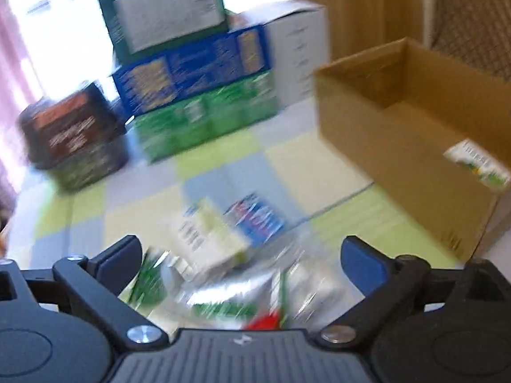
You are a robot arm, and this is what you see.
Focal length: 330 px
(1) Splitting the image down the middle, would the left piece hold less or more of the green-and-white spray carton at (478, 162) than the right piece?
Solution: Less
(2) Looking at a transparency of this image from its reverse side, is the green-and-white spray carton at (478, 162) to the left or right?
Solution: Left
